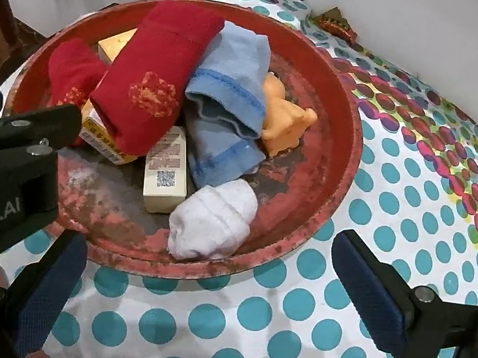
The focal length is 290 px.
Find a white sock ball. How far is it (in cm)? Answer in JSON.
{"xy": [213, 222], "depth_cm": 17.6}
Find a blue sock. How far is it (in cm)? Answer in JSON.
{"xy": [229, 106], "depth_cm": 18.9}
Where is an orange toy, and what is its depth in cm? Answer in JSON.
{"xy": [286, 118], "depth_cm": 22.2}
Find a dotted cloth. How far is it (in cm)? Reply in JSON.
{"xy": [258, 348], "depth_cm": 16.2}
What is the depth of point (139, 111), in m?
0.18
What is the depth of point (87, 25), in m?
0.31
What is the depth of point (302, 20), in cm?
38.6
